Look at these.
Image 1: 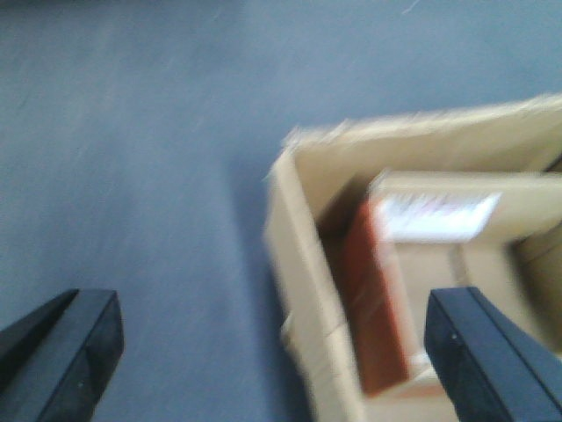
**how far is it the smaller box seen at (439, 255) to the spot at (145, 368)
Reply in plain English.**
Around 32.0 cm.

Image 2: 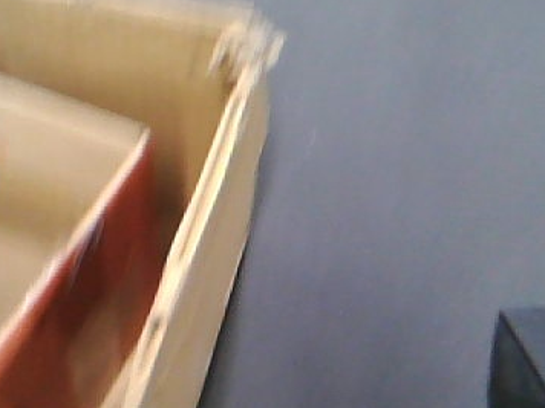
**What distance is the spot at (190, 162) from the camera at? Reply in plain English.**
I'd estimate 40.8 cm.

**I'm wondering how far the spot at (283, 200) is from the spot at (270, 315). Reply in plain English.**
~9.3 cm

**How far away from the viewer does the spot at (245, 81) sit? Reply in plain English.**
Maybe 36.0 cm.

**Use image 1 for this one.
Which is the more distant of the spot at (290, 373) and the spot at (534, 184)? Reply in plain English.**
The farther one is the spot at (290, 373).

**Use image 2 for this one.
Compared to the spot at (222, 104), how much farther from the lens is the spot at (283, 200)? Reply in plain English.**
The gap is 14.5 cm.

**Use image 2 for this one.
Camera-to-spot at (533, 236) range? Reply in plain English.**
54.5 cm or so.

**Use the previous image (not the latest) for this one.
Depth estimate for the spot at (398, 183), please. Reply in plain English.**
It's about 35.3 cm away.

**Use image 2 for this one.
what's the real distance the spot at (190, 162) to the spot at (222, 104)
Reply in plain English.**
3.6 cm

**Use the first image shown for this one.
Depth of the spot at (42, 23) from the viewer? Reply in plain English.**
I'd estimate 64.8 cm.

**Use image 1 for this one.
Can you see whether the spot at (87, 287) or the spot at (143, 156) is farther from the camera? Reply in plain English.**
The spot at (143, 156) is farther.

